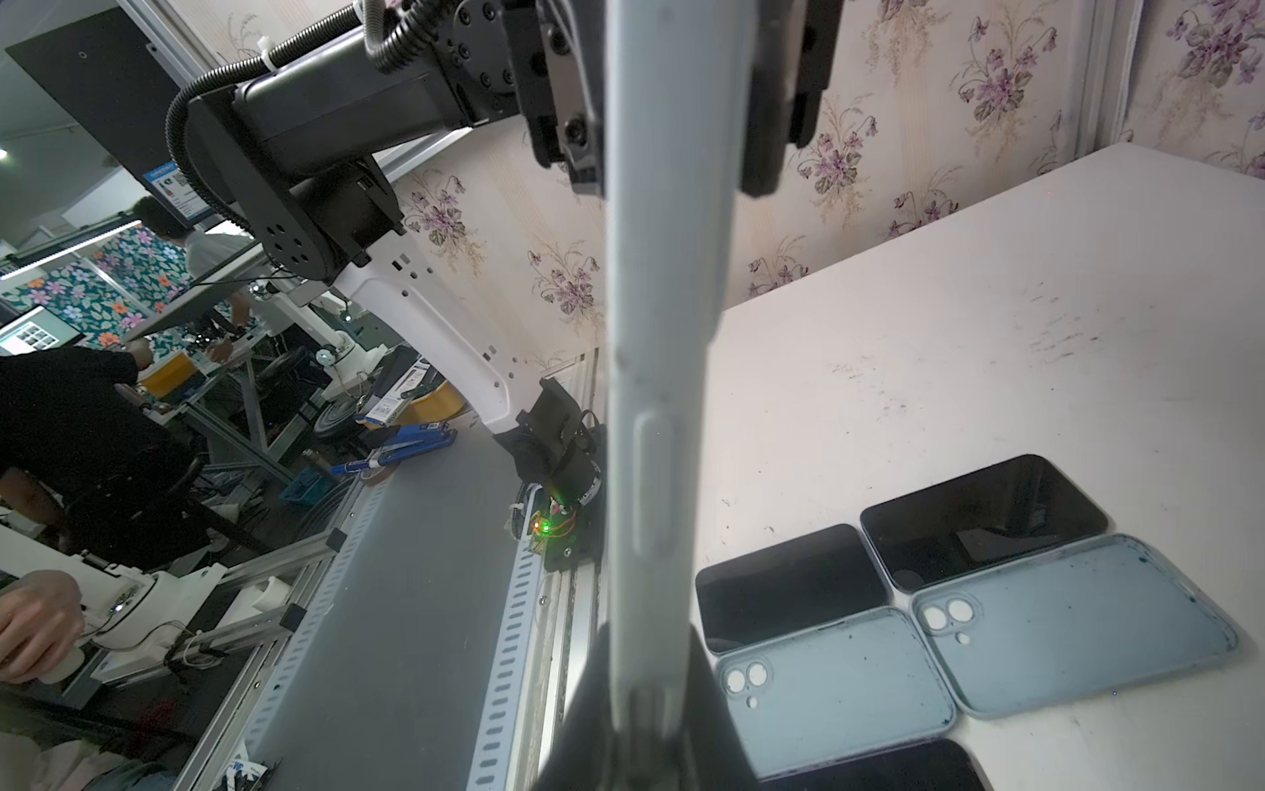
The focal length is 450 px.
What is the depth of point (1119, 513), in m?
0.312
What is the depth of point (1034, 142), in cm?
63.2
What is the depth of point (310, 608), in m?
0.649
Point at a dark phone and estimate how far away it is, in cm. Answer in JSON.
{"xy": [1008, 512], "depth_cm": 33.7}
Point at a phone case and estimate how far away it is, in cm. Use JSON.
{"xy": [1087, 619], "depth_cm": 27.9}
